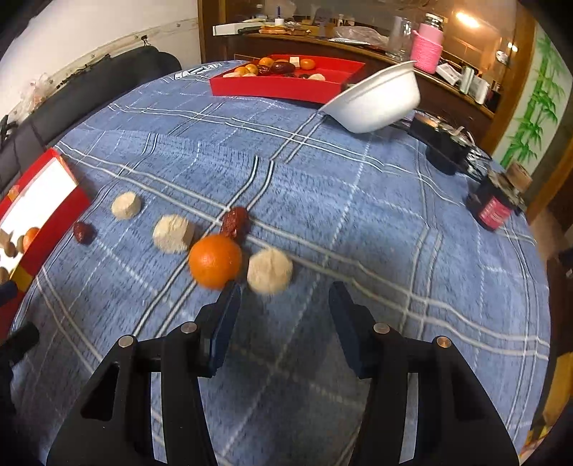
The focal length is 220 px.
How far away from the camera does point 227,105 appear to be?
0.954 feet

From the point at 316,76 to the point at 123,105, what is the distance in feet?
1.336

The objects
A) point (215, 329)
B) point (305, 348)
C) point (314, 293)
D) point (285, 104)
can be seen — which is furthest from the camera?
point (285, 104)

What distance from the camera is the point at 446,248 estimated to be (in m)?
0.152

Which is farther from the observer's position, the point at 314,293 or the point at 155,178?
the point at 155,178

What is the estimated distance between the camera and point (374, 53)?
1.372 feet

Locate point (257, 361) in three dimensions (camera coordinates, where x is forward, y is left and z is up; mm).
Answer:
(110, 15, -72)

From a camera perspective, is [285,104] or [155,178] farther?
[285,104]

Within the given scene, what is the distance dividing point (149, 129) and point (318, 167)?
0.250 m

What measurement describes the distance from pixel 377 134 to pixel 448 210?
0.145 meters

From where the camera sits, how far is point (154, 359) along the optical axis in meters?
0.061

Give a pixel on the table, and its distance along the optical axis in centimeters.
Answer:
[357, 215], 17.2 centimeters

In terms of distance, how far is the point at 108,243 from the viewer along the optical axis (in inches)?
5.73

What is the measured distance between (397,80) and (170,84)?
0.475 meters

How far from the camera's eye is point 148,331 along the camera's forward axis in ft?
0.370

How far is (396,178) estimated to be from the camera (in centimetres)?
20.6

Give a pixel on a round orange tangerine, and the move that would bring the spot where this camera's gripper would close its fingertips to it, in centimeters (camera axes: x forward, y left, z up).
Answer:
[215, 261], offset (-1.3, 3.9, 2.1)

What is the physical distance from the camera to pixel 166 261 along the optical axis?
143 mm

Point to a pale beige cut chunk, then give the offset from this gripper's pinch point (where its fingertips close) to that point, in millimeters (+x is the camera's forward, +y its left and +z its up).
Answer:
[172,233], offset (4, 74, 37)

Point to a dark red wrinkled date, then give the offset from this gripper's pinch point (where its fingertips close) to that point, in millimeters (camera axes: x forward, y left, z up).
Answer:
(235,221), offset (18, 34, 45)

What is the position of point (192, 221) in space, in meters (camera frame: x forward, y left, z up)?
(0.163, 0.071, 0.010)
